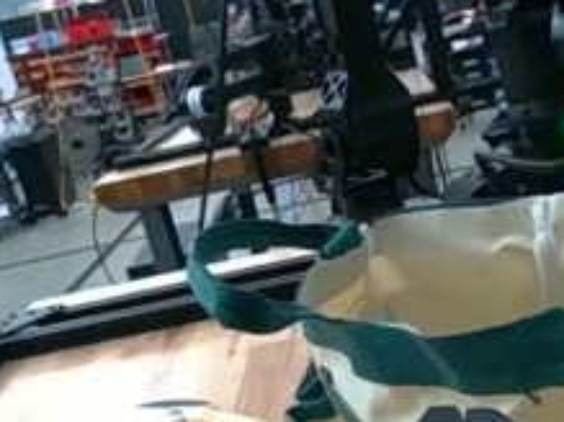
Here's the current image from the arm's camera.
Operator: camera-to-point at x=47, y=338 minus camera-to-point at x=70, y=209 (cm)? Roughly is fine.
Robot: -438 cm.
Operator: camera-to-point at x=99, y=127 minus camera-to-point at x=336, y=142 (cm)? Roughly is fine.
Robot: 440 cm.
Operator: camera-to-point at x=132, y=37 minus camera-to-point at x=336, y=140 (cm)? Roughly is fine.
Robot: 434 cm.
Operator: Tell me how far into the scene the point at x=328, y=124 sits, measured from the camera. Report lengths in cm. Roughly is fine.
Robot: 73 cm.
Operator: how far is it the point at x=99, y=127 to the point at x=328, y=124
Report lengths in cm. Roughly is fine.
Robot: 454 cm.
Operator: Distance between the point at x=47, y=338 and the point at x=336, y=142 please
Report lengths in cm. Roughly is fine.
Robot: 34 cm.
